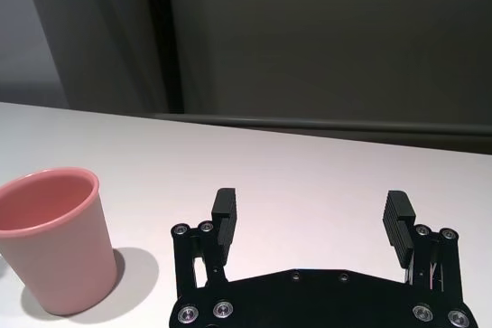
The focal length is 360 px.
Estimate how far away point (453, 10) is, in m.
0.81
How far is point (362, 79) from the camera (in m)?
0.91
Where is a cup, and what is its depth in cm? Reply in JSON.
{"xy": [55, 251], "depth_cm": 21.4}
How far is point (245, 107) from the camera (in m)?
0.99
